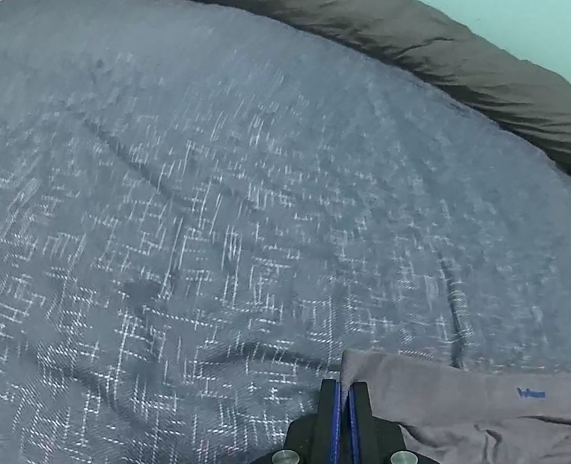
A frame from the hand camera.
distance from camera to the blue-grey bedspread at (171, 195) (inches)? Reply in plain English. The blue-grey bedspread at (171, 195) sits 8.0 in from the camera.
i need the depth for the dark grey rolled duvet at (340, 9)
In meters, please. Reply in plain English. The depth of the dark grey rolled duvet at (340, 9) is 0.628 m.
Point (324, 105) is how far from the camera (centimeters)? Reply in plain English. The distance from the camera to point (324, 105) is 38.5 cm.
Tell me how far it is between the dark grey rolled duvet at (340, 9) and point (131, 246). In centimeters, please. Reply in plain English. Straight-line distance, the dark grey rolled duvet at (340, 9) to point (131, 246): 68.8 cm.
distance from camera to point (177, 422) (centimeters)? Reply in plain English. Point (177, 422) lies at roughly 12.3 cm from the camera.
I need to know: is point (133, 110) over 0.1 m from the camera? Yes
